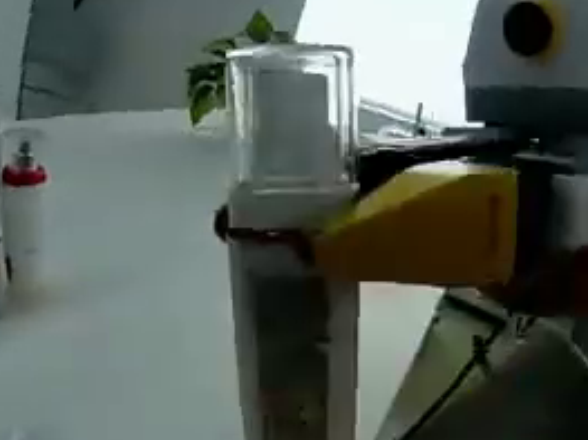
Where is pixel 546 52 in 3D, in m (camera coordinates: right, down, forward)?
(0.093, -0.066, 0.151)

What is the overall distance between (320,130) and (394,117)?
8.301ft

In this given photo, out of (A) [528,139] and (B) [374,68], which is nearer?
(A) [528,139]

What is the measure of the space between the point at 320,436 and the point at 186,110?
1.888m

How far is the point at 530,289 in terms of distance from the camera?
7.05 inches

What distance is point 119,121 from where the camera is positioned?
1.375 meters

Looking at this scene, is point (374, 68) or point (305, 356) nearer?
point (305, 356)

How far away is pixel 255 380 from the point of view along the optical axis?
4.18 inches

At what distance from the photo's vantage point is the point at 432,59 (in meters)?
2.377

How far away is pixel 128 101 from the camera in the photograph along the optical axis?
9.887ft

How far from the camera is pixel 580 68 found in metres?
0.142

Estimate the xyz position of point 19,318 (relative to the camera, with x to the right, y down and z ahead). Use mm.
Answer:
(-257, 82, 380)

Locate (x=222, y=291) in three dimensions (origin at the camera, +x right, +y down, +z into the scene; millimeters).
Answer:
(-80, 80, 523)

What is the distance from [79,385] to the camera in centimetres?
32.5

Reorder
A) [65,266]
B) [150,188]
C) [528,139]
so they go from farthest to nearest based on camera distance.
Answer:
1. [150,188]
2. [65,266]
3. [528,139]

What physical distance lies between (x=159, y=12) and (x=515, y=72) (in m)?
3.098

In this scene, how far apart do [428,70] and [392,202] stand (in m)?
2.549

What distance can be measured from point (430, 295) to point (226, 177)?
0.520 meters

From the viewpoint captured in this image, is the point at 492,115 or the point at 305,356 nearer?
the point at 305,356

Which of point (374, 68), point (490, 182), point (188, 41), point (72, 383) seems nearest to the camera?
point (490, 182)

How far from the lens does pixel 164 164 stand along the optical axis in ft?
3.248

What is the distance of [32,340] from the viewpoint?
358 millimetres

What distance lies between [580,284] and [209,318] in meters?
0.365
